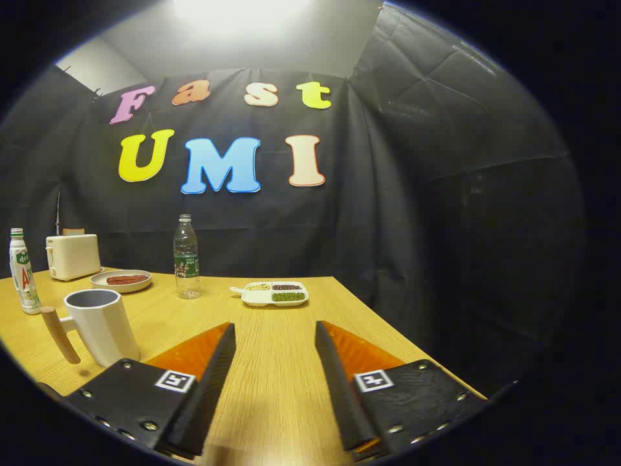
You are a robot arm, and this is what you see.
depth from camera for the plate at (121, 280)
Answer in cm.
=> 40
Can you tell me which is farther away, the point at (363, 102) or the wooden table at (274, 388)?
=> point at (363, 102)
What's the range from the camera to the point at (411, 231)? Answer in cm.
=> 77
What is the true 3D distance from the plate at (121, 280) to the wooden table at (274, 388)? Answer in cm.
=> 54
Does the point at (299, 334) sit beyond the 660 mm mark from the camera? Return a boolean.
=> false
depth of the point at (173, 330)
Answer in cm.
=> 25
